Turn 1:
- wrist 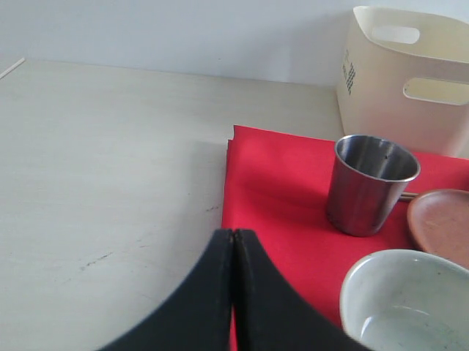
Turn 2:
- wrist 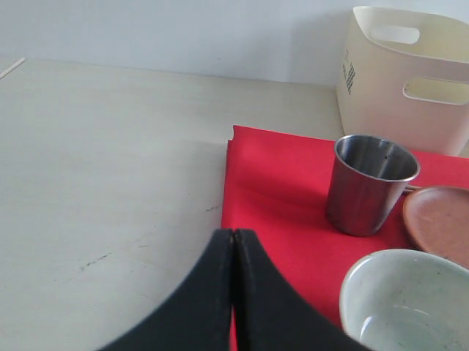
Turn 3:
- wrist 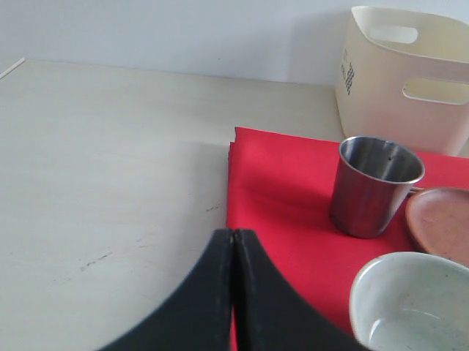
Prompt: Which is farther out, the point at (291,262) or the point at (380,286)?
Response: The point at (291,262)

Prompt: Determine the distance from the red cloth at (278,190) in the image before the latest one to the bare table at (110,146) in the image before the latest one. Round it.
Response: 22 cm

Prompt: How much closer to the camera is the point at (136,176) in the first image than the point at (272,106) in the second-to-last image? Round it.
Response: 17 cm

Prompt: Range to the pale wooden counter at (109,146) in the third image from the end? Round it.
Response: 47 cm

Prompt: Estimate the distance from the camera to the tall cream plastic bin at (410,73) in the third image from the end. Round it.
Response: 42 cm

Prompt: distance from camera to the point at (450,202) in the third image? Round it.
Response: 41 cm

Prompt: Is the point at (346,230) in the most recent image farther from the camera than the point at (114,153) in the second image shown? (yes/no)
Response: No

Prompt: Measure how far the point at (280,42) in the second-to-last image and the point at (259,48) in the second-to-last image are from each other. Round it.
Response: 4 cm

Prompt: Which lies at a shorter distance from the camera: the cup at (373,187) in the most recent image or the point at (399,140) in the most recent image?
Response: The cup at (373,187) in the most recent image

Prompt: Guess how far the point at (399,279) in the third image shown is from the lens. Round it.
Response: 28 cm

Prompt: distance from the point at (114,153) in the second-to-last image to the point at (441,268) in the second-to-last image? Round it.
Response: 36 cm

